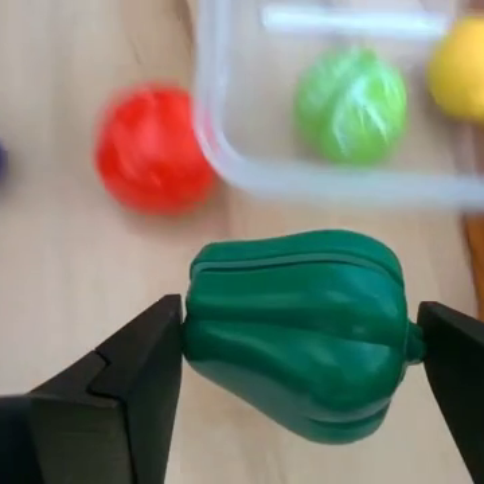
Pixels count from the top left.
If you covered the half of the photo that does show the yellow lemon, which half would stay visible, left or right?
1. left
2. right
Answer: 1
If this photo were rotated 180 degrees, which side would the yellow lemon be on, left or right?
1. right
2. left
Answer: 2
